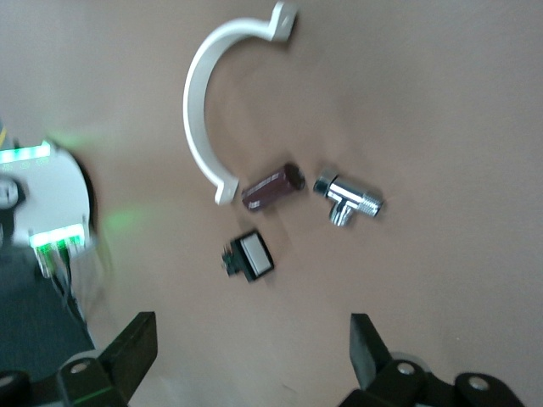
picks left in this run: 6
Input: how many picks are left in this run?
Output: 6 picks
Input: depth from camera for the spot at pixel x=198, y=359
Report lengths in centimeters.
Output: 49.3 centimetres or so.
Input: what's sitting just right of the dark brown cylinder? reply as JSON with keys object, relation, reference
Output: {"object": "chrome fitting", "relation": "right of", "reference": "dark brown cylinder"}
Input: Is the point seen at x=271, y=187 in excess of 13 centimetres from the lens? Yes or no?
Output: Yes.
Input: How far away does the black square-faced switch seen at x=248, y=256 sit from the point where this was shot? Report lengths in centimeters.
Output: The black square-faced switch seen at x=248, y=256 sits about 34.7 centimetres away.
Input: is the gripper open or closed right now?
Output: The gripper is open.
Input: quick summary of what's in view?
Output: A white curved piece, a dark brown cylinder, a shiny chrome fitting and a small black part with a pale square face lie on a plain beige surface, with black gripper fingers at the bottom and a white device with green lights at the left.
